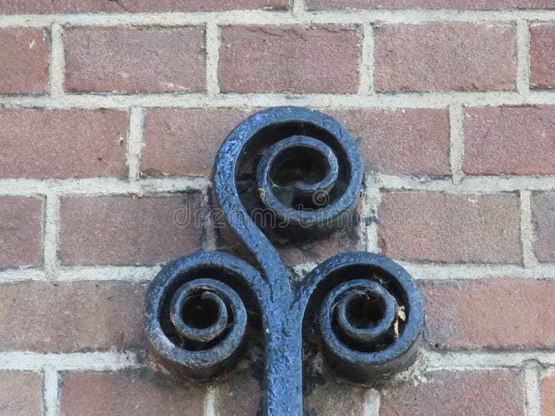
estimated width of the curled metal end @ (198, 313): 6.8 cm
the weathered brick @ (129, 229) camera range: 72.5 cm
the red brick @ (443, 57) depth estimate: 75.0 cm
